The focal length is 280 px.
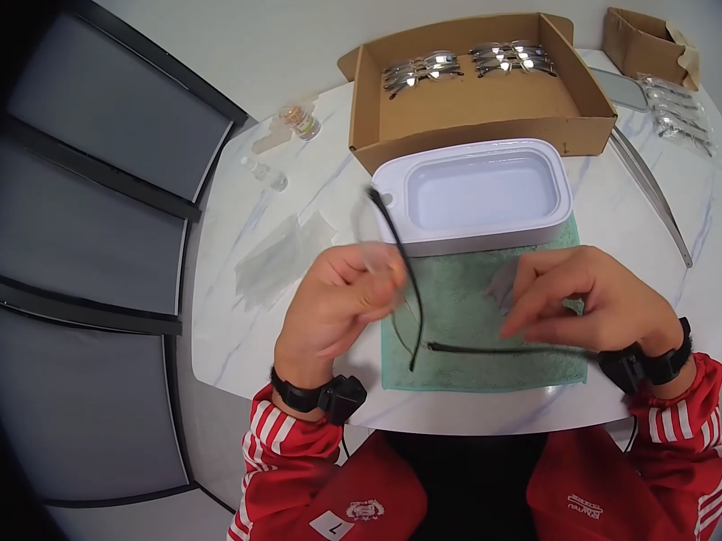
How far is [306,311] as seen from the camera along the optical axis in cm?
21.4

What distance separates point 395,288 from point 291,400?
0.182 meters

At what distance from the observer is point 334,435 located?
0.293 meters

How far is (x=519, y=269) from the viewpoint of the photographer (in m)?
0.188

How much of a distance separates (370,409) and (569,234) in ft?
1.076

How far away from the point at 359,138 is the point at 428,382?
0.352 meters

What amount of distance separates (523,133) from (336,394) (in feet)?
1.122

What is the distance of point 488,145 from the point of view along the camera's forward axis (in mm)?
253

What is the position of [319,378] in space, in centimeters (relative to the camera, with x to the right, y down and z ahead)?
(-4.4, 10.8, 26.4)

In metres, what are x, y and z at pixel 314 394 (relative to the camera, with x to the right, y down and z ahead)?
(-0.053, 0.131, 0.273)

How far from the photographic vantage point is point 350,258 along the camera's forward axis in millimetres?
227

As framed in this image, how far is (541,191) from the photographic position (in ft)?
0.801

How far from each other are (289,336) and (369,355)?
0.145 metres

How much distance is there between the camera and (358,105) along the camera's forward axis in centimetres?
39.1

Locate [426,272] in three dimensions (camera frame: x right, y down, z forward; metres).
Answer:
(0.079, 0.002, 0.326)

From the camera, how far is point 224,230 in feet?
1.777

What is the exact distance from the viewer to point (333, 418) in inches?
11.06
